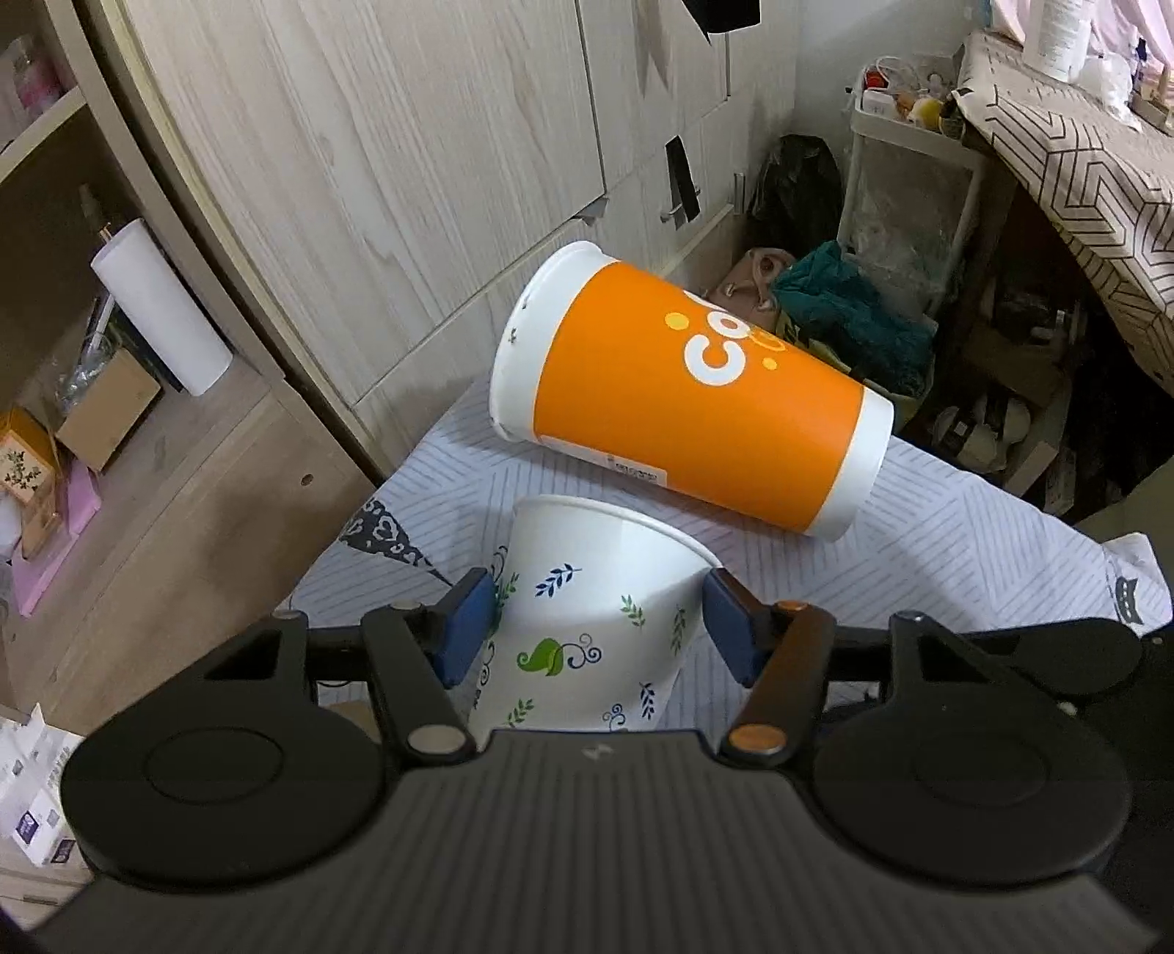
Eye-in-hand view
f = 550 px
Check whether the width of the large orange cup is under 6 inches. Answer: Yes
Work out whether the wooden cabinet or the large orange cup is the more distant one. Answer in a sentence. Answer: The more distant is the wooden cabinet.
What distance separates the striped tablecloth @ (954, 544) from the wooden cabinet @ (412, 147) in inches? Tell me briefly. Answer: Around 17.4 inches, point to point.
Which one is farther, camera-wise: the striped tablecloth or the paper roll? Answer in a sentence. Answer: It's the paper roll.
